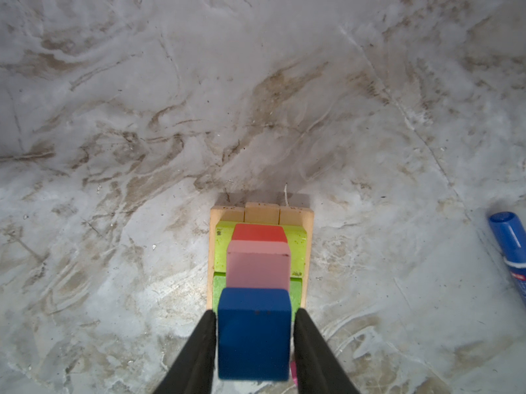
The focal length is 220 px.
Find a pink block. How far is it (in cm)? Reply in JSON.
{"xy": [259, 260], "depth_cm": 10.0}
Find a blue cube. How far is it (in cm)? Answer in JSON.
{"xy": [254, 311], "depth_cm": 8.5}
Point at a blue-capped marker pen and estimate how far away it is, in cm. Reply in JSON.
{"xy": [515, 256], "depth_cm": 16.0}
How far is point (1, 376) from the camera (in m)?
0.20
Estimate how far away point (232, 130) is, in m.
0.17
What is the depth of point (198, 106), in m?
0.16
